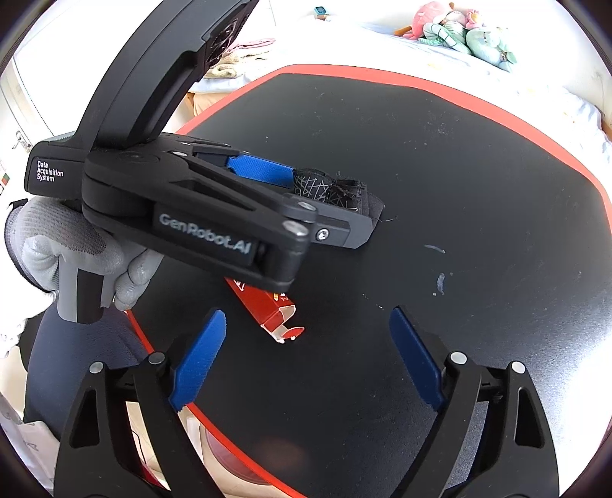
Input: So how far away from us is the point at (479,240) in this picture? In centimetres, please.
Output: 14.3
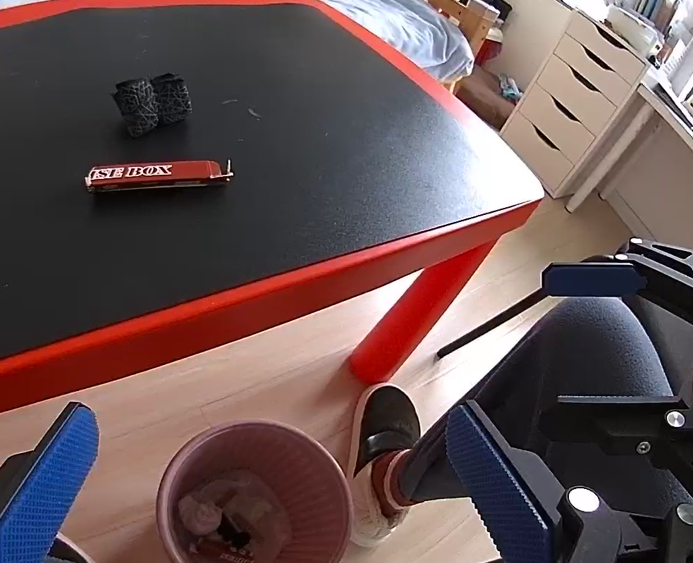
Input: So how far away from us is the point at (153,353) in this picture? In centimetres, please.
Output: 21.6
